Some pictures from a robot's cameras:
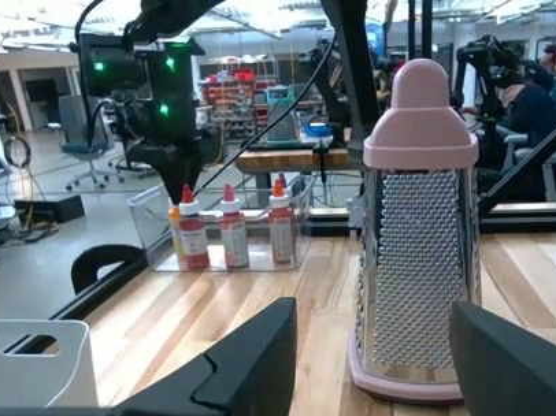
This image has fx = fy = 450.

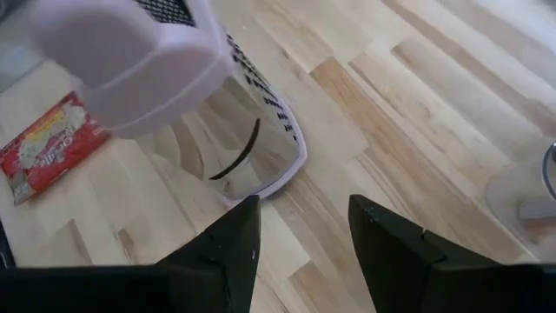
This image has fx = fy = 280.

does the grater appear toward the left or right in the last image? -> left
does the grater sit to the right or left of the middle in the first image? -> right
